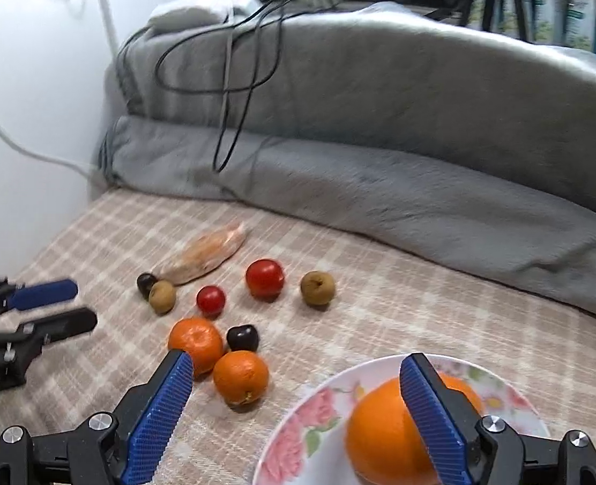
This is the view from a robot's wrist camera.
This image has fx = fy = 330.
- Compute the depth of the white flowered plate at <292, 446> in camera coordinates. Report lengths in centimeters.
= 16
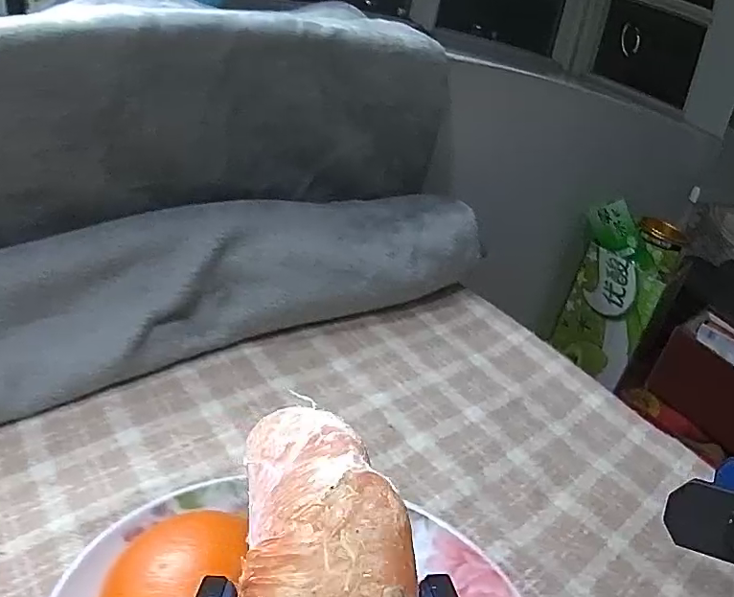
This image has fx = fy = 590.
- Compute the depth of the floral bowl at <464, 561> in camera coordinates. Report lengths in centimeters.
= 21
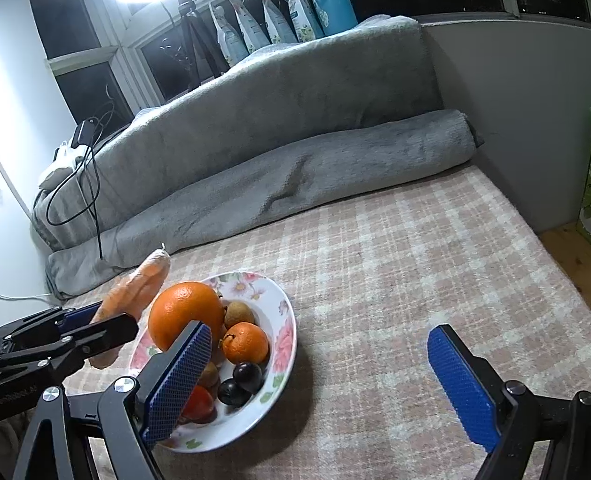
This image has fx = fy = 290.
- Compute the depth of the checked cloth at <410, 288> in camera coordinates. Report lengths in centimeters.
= 23
